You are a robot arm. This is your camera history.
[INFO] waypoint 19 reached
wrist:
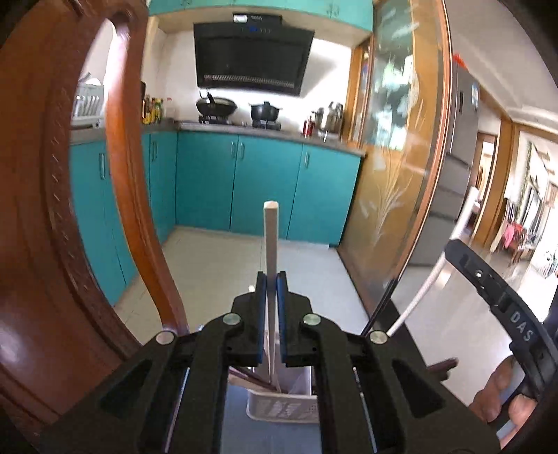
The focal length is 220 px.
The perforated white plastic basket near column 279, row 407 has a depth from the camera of 8 in.
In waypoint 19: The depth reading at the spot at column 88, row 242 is 23 in.
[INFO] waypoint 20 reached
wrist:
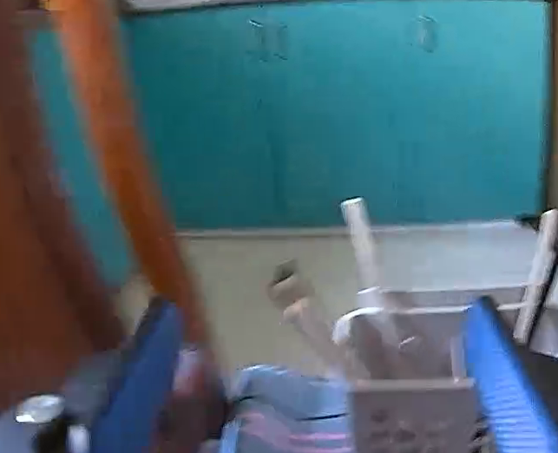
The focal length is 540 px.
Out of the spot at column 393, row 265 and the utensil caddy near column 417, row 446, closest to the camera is the utensil caddy near column 417, row 446.
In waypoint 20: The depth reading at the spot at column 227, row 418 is 17 in.
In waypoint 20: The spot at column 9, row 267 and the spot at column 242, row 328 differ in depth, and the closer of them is the spot at column 9, row 267.
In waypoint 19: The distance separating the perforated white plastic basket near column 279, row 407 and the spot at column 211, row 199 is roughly 55 in.
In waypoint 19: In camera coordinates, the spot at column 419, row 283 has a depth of 54 in.
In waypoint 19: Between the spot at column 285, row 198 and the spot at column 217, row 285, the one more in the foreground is the spot at column 217, row 285.
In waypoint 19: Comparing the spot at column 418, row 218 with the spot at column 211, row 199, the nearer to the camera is the spot at column 418, row 218.
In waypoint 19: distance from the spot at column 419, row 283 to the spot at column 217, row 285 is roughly 59 in
